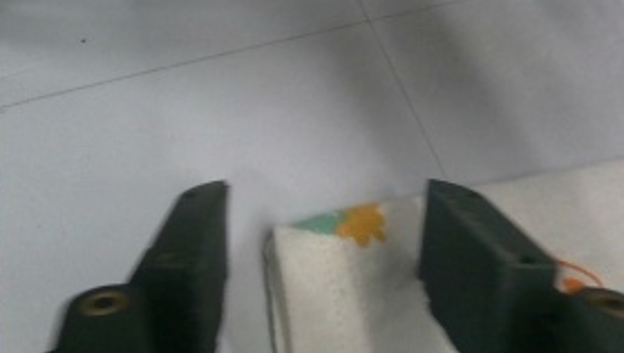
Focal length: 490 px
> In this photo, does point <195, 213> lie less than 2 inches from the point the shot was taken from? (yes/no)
no
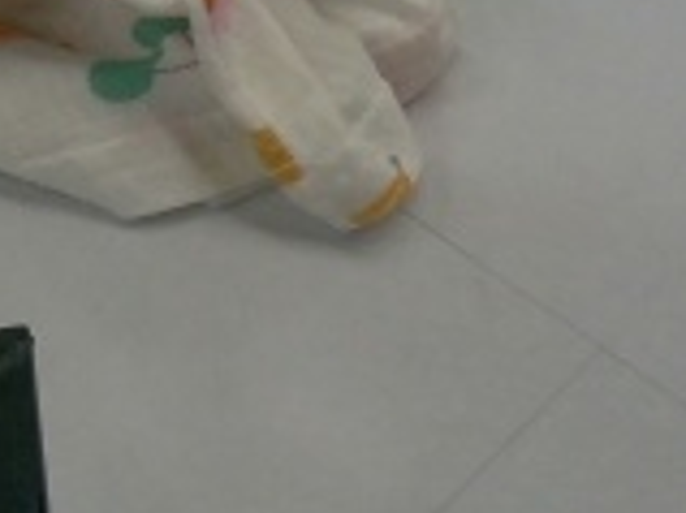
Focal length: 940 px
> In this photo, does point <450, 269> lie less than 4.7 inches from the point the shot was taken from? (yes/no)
no
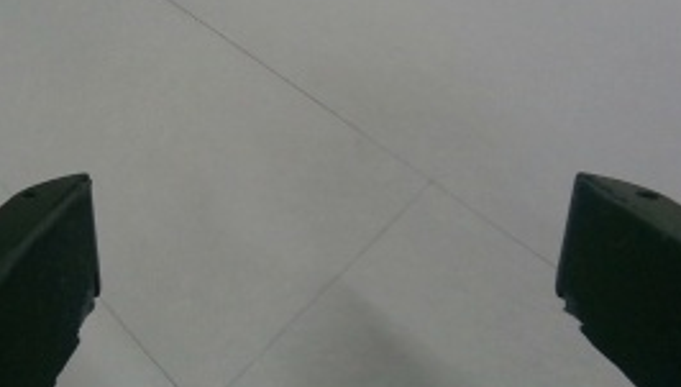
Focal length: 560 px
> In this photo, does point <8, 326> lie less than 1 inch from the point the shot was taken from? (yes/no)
no
